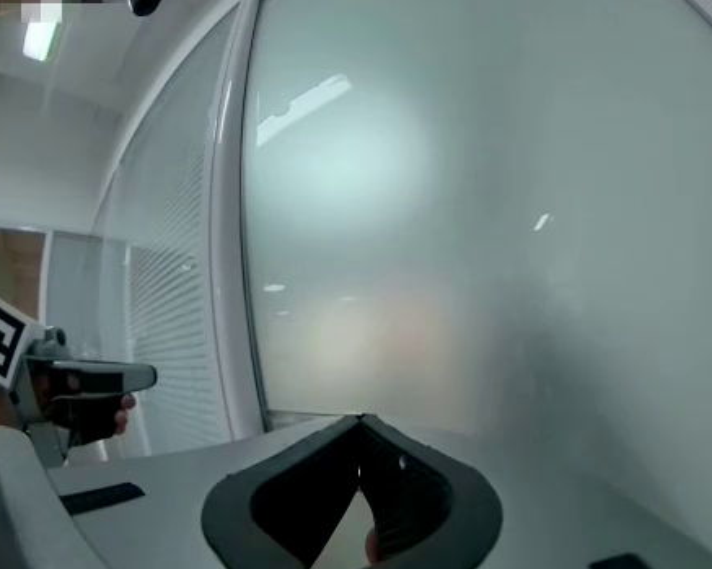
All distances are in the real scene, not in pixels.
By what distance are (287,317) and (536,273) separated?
0.291 meters

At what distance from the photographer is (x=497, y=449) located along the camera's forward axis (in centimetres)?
18.9

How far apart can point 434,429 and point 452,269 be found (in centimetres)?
16.2

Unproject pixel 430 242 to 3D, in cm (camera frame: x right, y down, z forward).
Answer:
(7.6, -4.3, 24.2)

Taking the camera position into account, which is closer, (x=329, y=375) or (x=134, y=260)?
(x=329, y=375)

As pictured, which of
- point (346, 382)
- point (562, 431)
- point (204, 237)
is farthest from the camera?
point (204, 237)

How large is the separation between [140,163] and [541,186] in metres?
1.244

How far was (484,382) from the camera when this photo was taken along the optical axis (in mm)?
205

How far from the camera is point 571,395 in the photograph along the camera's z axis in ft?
0.542

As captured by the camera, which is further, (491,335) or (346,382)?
(346,382)

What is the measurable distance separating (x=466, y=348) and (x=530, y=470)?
5.51 inches

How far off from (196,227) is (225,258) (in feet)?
0.452

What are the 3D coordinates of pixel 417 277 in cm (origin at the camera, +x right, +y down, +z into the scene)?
(6.3, -0.7, 24.5)

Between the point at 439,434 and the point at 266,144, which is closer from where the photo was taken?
the point at 439,434

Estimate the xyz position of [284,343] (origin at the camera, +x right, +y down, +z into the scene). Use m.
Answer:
(-0.098, 0.080, 0.323)

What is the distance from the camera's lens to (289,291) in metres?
0.325

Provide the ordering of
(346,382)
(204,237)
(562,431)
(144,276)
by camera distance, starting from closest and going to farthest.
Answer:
1. (562,431)
2. (346,382)
3. (204,237)
4. (144,276)

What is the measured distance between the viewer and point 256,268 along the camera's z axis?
14.15 inches

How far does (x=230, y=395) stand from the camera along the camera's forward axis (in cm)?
31.2

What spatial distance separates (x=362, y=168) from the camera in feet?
0.942

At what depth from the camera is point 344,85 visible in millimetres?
316

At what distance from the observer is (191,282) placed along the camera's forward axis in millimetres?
406

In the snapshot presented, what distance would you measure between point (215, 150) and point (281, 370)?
0.414 m
